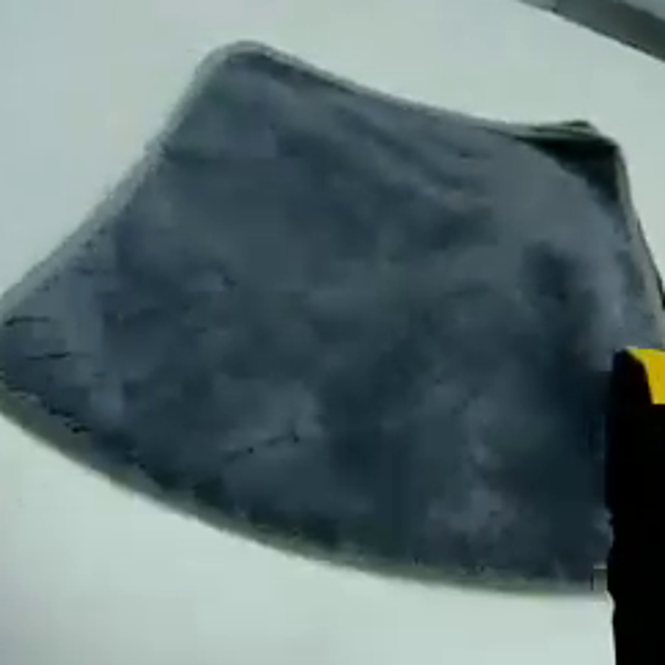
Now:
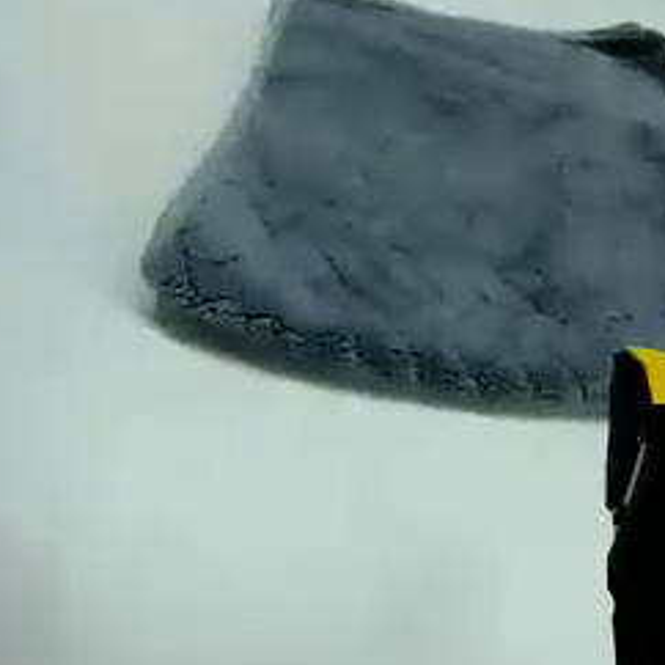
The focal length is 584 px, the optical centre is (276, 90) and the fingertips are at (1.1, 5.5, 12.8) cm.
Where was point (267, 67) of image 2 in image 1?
[168, 141]
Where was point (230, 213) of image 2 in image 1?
[71, 304]
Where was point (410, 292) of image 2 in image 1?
[223, 413]
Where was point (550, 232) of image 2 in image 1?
[399, 368]
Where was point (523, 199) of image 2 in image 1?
[388, 324]
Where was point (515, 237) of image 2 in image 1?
[361, 368]
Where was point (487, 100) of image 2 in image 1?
[391, 203]
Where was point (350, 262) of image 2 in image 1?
[174, 372]
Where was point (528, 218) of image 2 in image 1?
[385, 347]
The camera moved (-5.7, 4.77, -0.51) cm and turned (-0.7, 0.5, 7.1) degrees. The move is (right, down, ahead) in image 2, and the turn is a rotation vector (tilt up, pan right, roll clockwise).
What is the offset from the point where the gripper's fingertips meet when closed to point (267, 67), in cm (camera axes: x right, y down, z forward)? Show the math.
Match in image 1: (168, 141)
Lens distortion: small
Corrected for the turn = (168, 141) rotated by (0.7, -0.5, -7.1) degrees = (170, 147)
Parallax in x = 170 - 267 = -97 px
Pixels from centre = 170 - 276 = -106 px
Depth = (focal length * move right - pixels from centre * move ahead) / parallax = (584 * (-5.7) - (-106) * (-0.51)) / (-97) = (-3328.8 - 54.06) / (-97) = -3382.86 / (-97) = 34.9 cm
Right of the camera = (x - centre x) * depth / focal length = (267 - 276) * 34.9 / 584 = -0.5 cm
Down from the camera = (y - centre y) * depth / focal length = (67 - 90) * 34.9 / 584 = -1.4 cm
Offset = (right, down, depth) - fingertips = (-0.5, -1.4, 34.9) - (1.1, 5.5, 12.8) = (-1.6, -6.9, 22.1) cm
Between the fingers? no
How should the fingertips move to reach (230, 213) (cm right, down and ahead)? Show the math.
Match in image 1: (71, 304)
Lens distortion: too large to triangulate
Depth by eye: about 22.3 cm
Right of the camera = (x - centre x) * depth / focal length = (230 - 276) * 22.3 / 584 = -1.8 cm
Down from the camera = (y - centre y) * depth / focal length = (213 - 90) * 22.3 / 584 = 4.7 cm
Offset = (right, down, depth) - fingertips = (-1.8, 4.7, 22.3) - (1.1, 5.5, 12.8) = (-2.9, -0.8, 9.5) cm
Between the fingers? no
